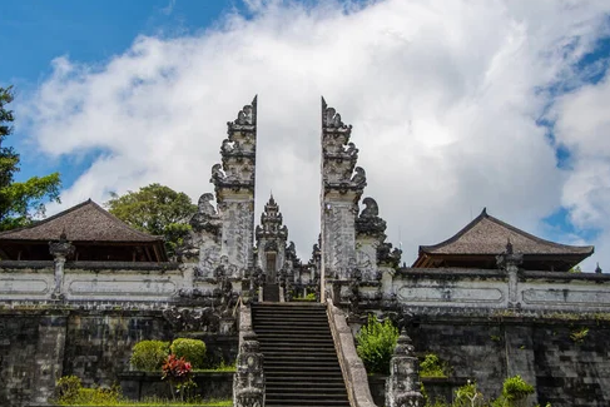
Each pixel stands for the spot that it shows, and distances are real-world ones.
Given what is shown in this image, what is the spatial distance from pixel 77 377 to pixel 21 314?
2342 millimetres

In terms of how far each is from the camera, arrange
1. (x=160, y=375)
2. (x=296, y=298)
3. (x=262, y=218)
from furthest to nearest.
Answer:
(x=262, y=218) > (x=296, y=298) > (x=160, y=375)

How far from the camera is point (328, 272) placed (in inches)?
818

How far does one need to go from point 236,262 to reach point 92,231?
5.28 m

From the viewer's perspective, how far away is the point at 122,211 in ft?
140

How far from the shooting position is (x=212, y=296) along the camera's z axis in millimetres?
20349

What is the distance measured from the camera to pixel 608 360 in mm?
19881

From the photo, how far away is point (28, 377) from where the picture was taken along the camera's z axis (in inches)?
744

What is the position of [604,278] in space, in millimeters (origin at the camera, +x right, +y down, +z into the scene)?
(7915, 1984, 20702)

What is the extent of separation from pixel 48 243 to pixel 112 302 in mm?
3820

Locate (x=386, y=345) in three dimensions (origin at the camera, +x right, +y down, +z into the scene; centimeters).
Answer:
(181, 315, 1726)

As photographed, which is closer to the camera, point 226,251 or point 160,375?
point 160,375

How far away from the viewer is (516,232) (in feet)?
80.9

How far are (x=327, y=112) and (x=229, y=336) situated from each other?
7.70 m

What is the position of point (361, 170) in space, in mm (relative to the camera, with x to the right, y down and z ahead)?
(1574, -912, 21569)

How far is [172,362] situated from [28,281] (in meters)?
5.65

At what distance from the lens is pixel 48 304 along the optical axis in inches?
778

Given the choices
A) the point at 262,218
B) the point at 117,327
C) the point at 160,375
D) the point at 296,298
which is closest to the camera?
the point at 160,375

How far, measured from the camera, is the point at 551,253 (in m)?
23.3

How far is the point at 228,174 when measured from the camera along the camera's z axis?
21.3 meters

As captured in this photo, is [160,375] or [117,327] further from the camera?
[117,327]

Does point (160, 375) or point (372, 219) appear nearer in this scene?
point (160, 375)

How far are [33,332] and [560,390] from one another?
13.3 meters
